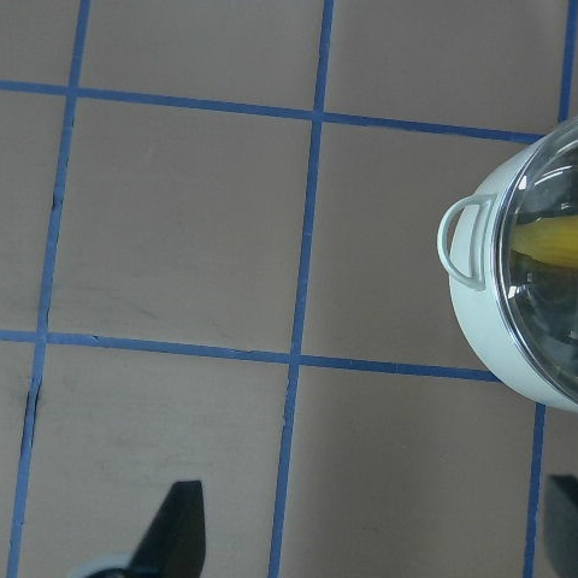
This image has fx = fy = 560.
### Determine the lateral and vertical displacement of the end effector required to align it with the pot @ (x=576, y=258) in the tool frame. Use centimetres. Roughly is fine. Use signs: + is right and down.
20, -5

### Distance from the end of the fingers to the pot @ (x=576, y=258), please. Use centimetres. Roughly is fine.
37

